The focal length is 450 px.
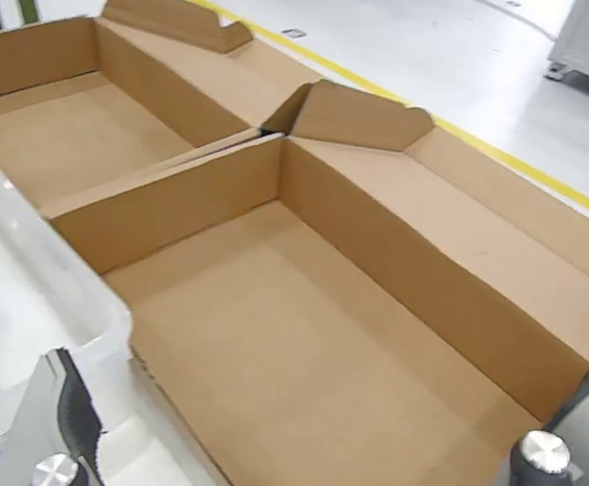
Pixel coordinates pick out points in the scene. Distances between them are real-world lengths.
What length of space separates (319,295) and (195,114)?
0.24m

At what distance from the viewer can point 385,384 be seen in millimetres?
317

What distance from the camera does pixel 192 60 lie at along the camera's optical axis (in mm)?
571

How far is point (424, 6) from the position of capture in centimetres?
356.0

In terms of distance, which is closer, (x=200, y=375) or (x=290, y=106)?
(x=200, y=375)

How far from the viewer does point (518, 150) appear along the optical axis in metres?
1.96

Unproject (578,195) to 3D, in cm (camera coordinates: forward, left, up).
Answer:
(174.9, -112.6, 19.4)

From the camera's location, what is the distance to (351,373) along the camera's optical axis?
0.32 m

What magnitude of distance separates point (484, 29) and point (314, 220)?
3548 mm

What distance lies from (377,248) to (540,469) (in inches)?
12.37

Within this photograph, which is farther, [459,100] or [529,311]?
[459,100]

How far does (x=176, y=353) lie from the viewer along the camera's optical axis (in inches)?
12.63

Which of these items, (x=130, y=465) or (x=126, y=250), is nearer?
(x=130, y=465)

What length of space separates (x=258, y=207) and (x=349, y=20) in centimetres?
289.2

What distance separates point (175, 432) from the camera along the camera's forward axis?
0.28 m

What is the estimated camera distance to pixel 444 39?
9.830 ft

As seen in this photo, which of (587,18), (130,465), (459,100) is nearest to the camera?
(130,465)

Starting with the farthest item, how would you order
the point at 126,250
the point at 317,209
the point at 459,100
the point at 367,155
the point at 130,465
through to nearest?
1. the point at 459,100
2. the point at 367,155
3. the point at 317,209
4. the point at 126,250
5. the point at 130,465

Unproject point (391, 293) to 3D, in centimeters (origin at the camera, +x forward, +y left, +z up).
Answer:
(38.3, -8.1, -4.4)

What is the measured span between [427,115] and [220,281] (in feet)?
1.17

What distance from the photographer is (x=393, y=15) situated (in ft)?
10.56

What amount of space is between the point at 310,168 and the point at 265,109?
0.13m

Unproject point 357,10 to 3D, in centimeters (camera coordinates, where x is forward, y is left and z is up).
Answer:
(319.1, -41.1, 152.5)
